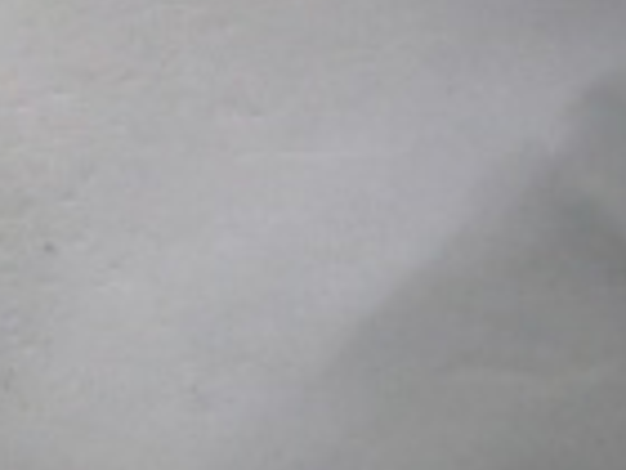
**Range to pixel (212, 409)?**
9.6 cm

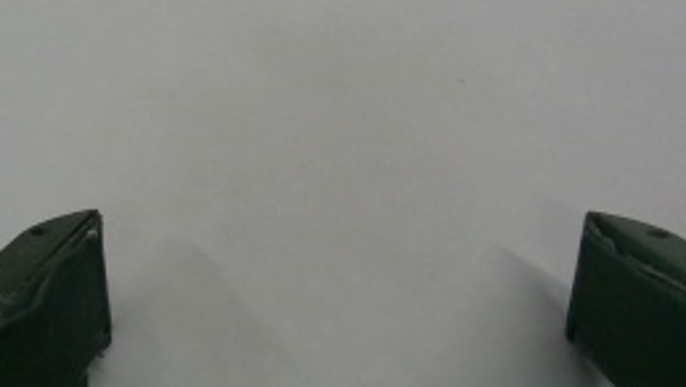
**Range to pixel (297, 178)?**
11.7 cm

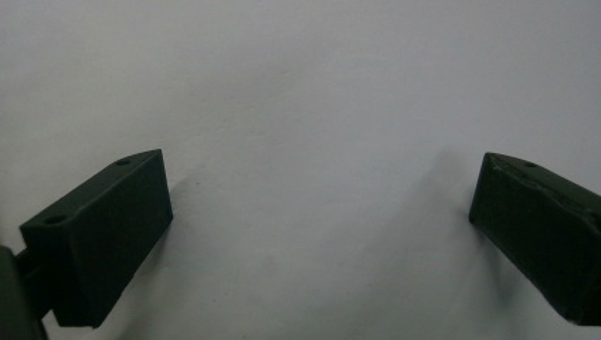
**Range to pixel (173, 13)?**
13.3 cm

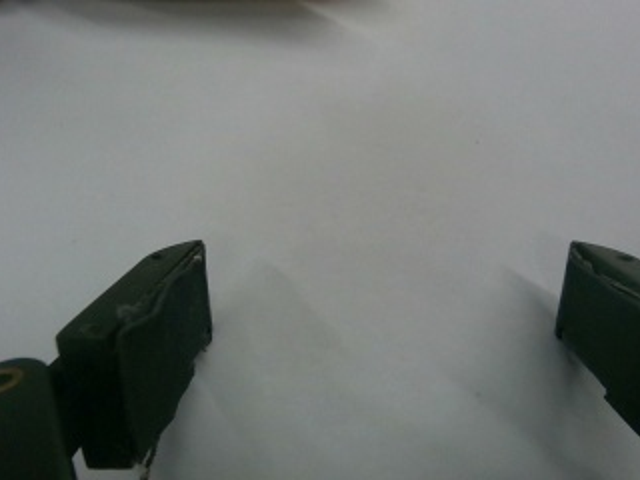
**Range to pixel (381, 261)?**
11.0 cm

